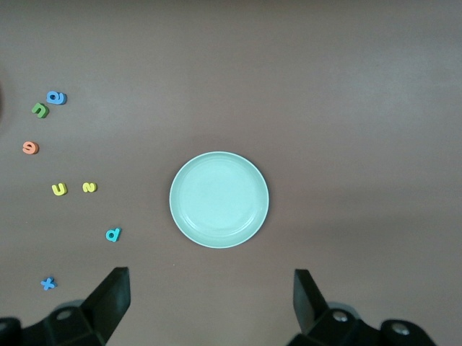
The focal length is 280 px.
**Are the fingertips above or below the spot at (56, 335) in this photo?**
Above.

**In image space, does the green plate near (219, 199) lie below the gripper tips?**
No.

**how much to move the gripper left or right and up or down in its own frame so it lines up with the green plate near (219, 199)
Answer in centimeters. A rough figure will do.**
1 left, then 4 down

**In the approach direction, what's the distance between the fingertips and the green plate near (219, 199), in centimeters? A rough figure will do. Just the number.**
41

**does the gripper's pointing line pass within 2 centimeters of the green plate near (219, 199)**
No.

